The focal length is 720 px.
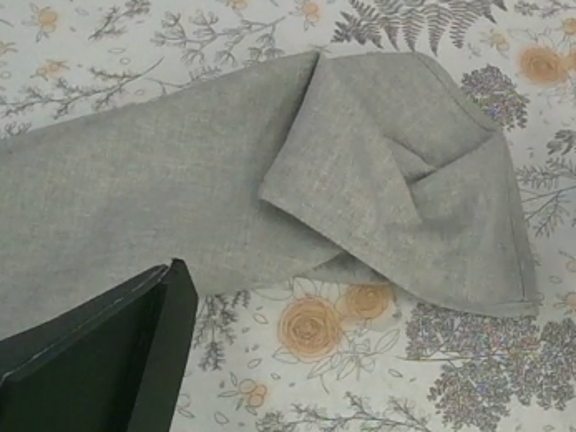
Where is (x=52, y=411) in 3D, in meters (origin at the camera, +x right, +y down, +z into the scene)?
(-0.029, 0.025, 0.097)

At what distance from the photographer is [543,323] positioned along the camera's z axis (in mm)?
453

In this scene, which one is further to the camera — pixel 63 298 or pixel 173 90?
pixel 173 90

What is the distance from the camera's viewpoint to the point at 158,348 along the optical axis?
134 millimetres

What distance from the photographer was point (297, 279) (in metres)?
0.46

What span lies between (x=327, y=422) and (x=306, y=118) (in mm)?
181

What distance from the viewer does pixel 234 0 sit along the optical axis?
0.57 meters

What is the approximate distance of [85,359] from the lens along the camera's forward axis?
0.11 meters

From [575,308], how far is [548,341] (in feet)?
0.10

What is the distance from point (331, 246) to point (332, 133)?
70 millimetres

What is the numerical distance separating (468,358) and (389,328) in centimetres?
5.4

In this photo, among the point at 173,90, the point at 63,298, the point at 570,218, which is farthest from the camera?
the point at 173,90

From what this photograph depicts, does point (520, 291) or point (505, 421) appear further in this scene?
point (520, 291)

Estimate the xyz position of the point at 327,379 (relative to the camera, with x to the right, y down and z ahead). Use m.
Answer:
(0.025, 0.098, 0.435)

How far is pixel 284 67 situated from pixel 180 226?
0.402ft

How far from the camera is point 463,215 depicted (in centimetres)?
47.6

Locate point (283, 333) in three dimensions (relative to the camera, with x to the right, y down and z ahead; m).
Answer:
(-0.001, 0.071, 0.447)

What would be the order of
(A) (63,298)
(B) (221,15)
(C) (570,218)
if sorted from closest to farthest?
(A) (63,298), (C) (570,218), (B) (221,15)

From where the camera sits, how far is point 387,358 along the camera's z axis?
0.44 meters

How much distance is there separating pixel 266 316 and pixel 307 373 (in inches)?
1.72

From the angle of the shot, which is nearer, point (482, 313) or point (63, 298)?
point (63, 298)

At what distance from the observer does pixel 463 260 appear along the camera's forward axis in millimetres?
468

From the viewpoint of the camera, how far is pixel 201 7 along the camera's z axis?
563 mm
